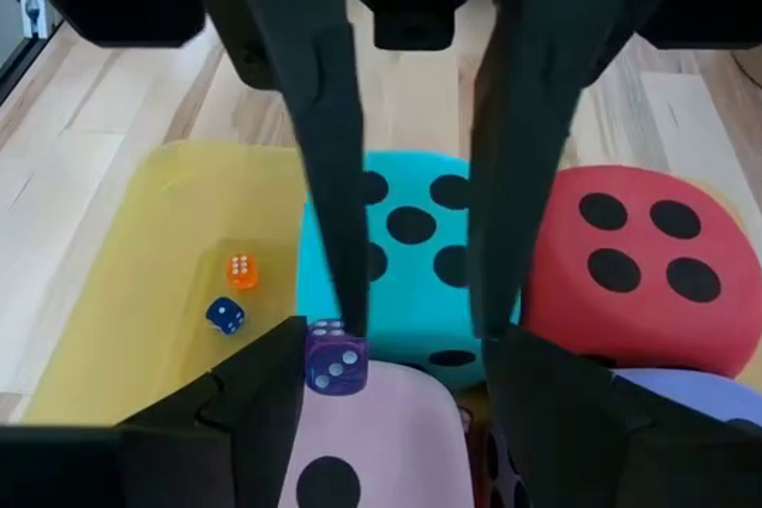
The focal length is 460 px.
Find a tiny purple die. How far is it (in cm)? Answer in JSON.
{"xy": [333, 350], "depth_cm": 10.3}
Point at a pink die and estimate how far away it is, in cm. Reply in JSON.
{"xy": [381, 449], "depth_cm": 12.6}
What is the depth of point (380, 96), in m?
0.322
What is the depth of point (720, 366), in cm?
14.6
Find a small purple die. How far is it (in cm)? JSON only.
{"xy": [225, 311], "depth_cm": 22.2}
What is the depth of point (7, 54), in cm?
35.2
